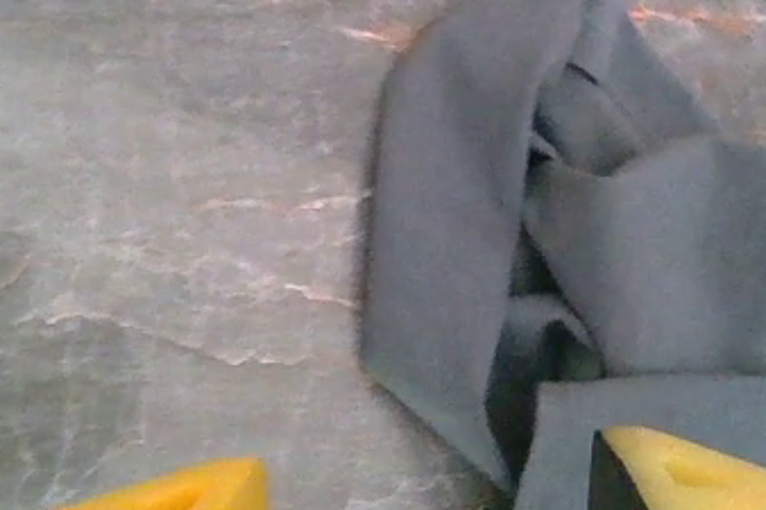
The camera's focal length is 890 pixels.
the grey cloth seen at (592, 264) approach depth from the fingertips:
14.1 centimetres.
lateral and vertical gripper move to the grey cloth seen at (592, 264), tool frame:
Right by 4.5 centimetres, down by 6.5 centimetres.
